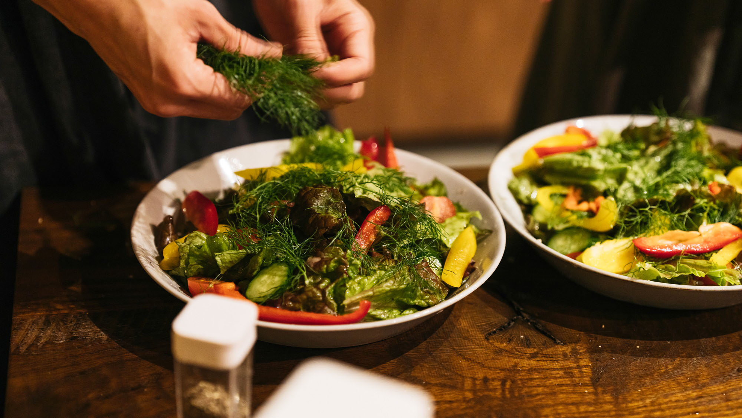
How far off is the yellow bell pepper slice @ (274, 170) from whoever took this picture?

About 491 millimetres from the camera.

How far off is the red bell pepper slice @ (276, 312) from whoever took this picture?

About 370 millimetres from the camera.

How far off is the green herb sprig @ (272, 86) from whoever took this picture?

About 447 millimetres from the camera.

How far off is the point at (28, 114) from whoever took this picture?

About 539 millimetres from the camera.

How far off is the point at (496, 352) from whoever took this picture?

About 411 millimetres from the camera.

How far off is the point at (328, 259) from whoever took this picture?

About 391 millimetres from the camera.

